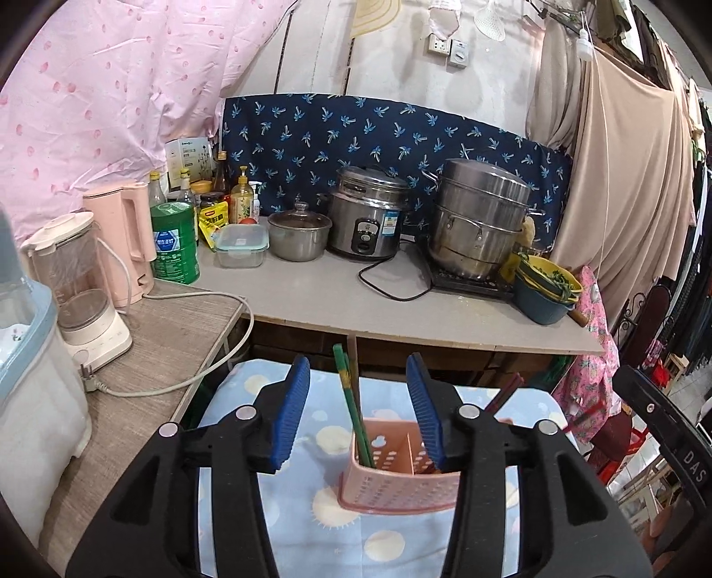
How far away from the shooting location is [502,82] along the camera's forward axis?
0.80 metres

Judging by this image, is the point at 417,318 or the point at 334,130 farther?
the point at 334,130

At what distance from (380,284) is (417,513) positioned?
0.56 metres

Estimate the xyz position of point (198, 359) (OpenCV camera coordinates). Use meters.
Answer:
(-0.247, 0.112, 0.366)

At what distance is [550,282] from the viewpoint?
0.61 m

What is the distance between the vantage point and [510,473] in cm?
31.1

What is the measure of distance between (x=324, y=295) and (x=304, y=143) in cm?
62.3

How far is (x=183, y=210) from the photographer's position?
1.635 feet

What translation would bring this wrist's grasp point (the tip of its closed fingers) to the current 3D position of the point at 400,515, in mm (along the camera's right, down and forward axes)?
(57, 261, 131)

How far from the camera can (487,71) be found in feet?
2.58

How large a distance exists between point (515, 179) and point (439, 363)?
550mm

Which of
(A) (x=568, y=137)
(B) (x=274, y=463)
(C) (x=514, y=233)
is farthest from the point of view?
(A) (x=568, y=137)

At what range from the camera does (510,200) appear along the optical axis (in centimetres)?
60.6

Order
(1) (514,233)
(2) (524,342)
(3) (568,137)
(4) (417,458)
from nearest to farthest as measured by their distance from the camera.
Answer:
(4) (417,458), (2) (524,342), (1) (514,233), (3) (568,137)

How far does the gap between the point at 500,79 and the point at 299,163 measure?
37.52 inches

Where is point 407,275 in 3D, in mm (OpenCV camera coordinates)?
(149, -39, 802)

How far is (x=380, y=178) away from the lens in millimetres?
730

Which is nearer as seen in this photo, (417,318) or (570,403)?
(417,318)

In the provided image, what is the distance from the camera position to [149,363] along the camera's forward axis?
32.9 cm

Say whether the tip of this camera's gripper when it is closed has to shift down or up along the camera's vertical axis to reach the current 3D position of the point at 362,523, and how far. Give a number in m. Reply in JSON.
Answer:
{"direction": "down", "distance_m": 0.261}

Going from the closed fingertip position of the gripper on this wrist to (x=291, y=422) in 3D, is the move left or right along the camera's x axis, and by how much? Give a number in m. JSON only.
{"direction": "left", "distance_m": 0.022}

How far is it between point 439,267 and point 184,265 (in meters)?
0.68

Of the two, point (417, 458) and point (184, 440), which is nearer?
point (184, 440)

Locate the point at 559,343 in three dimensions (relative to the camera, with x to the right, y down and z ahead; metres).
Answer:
(0.576, 0.155, 0.612)

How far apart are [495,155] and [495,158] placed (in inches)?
0.51

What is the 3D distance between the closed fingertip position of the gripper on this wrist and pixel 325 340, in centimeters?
58.1

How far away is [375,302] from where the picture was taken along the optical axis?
2.119 ft
